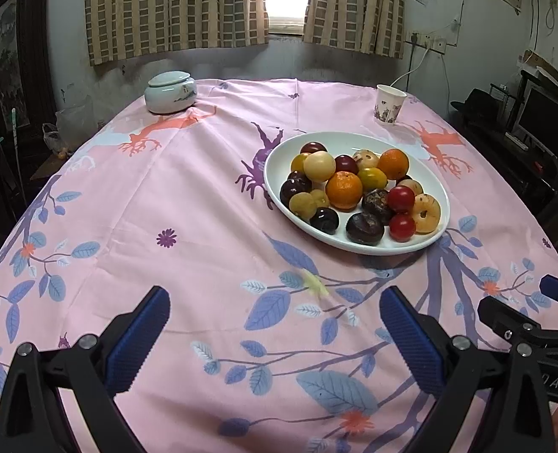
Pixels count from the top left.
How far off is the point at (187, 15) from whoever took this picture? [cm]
78.0
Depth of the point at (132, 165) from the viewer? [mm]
377
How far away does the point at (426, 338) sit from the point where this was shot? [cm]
7.2
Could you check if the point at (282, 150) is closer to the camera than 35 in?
yes
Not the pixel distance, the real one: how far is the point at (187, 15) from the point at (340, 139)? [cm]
96.2
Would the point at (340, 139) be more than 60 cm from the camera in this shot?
no
